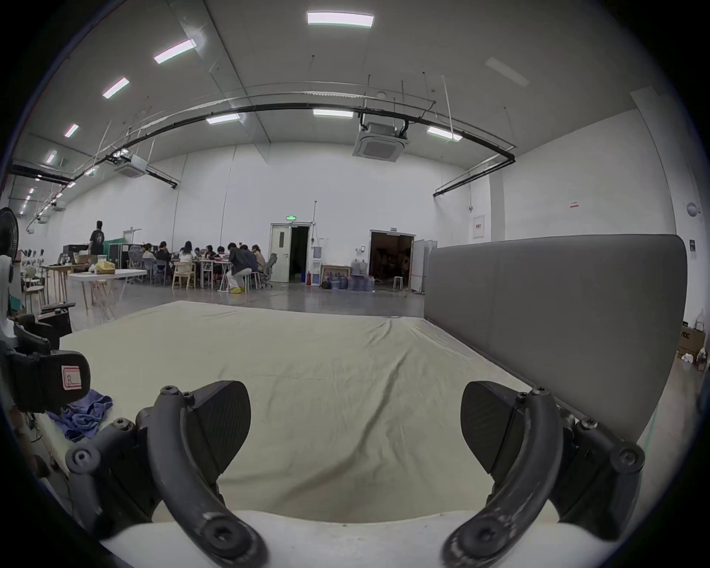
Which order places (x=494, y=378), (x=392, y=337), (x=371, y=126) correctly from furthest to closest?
1. (x=371, y=126)
2. (x=392, y=337)
3. (x=494, y=378)

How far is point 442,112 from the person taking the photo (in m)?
3.99

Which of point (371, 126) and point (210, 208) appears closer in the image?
point (371, 126)

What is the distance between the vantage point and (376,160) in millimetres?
6893

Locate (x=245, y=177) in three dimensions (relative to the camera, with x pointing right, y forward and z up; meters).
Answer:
(-3.997, 6.373, 3.882)

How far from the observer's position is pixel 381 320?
1368 millimetres

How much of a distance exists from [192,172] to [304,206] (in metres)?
5.14

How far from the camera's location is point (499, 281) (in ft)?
2.38

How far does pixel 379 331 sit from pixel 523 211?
7524mm

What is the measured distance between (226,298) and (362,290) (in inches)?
156.44

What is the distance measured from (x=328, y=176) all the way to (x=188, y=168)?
6.02 m

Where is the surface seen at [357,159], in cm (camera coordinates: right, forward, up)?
(10.1, 680.8, 455.2)

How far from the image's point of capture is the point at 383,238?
24.919ft

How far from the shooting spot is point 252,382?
53.7 centimetres

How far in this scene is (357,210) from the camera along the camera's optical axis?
7067mm

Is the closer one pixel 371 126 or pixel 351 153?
pixel 371 126

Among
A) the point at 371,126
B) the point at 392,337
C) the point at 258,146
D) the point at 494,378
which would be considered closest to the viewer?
the point at 494,378

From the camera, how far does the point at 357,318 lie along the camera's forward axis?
1.37 meters

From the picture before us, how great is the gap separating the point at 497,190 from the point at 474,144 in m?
1.98

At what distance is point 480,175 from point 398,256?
4155 mm

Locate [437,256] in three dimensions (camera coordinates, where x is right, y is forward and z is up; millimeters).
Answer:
(542, 1312, 180)

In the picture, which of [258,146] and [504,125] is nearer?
[504,125]

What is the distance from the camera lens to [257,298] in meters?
4.17
